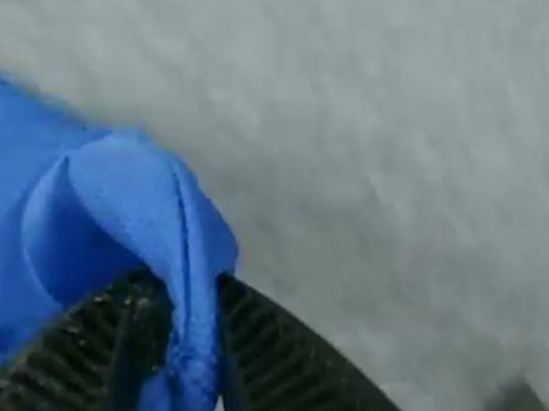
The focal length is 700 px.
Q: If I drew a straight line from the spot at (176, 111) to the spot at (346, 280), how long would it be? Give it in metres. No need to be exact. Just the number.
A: 0.10
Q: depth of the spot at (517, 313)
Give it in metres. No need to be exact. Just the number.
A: 0.31
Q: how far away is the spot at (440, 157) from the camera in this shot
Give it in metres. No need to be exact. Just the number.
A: 0.30
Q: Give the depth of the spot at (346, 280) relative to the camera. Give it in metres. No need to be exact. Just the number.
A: 0.29
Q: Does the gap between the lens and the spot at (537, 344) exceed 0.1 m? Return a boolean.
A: true
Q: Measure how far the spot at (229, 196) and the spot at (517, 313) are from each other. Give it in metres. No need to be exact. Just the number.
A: 0.14
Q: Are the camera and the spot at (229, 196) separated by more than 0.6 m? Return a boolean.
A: false
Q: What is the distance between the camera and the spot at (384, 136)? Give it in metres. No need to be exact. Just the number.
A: 0.30
